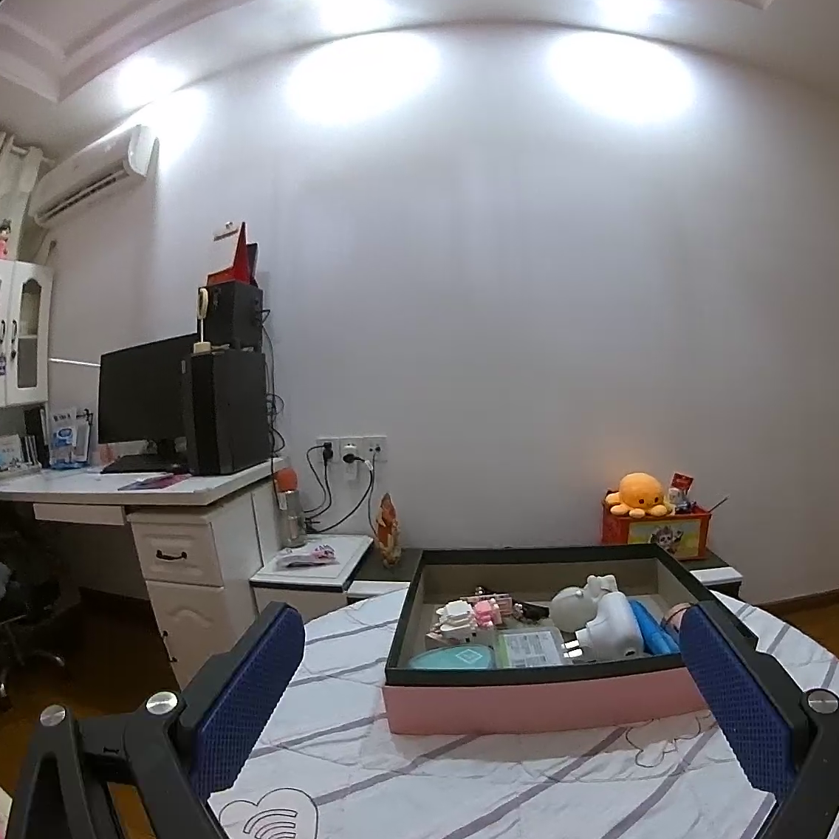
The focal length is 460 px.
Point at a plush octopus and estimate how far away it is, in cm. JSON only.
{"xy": [639, 492], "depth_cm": 133.1}
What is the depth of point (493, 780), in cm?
23.9
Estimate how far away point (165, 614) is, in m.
1.019
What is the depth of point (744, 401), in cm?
148.9
